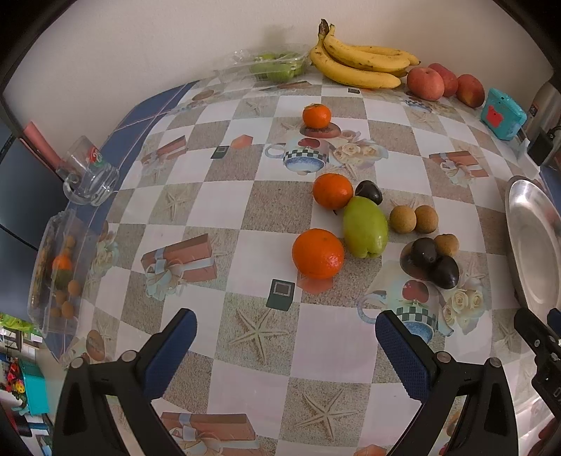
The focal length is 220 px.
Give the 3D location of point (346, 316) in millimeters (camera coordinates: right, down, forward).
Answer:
(50, 56, 162)

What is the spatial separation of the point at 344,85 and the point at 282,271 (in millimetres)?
352

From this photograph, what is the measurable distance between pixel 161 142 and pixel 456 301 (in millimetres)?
463

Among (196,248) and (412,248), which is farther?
(196,248)

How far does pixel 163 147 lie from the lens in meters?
0.293

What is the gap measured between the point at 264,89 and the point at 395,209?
321 mm

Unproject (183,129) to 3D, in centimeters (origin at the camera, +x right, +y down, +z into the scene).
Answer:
(-17.2, -20.1, 29.9)

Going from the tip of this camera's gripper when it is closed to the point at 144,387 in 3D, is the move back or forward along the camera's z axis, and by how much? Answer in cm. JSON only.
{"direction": "back", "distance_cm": 7.8}

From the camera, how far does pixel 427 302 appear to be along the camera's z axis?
15.3 cm

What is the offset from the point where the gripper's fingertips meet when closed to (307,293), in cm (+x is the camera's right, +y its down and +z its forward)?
(1.9, 0.3, 4.4)

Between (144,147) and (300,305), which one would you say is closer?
(300,305)

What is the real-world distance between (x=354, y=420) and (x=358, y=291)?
11.3 cm

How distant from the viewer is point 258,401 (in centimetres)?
14.5

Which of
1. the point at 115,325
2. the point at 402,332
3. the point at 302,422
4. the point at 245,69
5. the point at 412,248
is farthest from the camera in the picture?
the point at 245,69

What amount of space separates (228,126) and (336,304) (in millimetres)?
285

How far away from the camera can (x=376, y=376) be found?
0.456ft

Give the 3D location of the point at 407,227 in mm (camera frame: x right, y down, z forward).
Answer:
(110, -17, 168)

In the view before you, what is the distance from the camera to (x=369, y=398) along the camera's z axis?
13.2cm

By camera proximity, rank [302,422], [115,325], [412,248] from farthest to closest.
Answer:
1. [115,325]
2. [412,248]
3. [302,422]

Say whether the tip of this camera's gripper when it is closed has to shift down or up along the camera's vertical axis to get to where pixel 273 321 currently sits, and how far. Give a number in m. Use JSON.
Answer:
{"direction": "down", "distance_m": 0.027}

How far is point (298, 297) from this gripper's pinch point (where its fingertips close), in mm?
46

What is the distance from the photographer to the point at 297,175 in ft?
0.741

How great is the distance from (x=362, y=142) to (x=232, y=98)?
247 millimetres

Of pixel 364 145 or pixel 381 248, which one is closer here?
pixel 381 248

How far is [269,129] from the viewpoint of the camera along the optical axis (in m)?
0.264

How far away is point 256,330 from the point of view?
169 millimetres

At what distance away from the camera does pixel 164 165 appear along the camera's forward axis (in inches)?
10.79
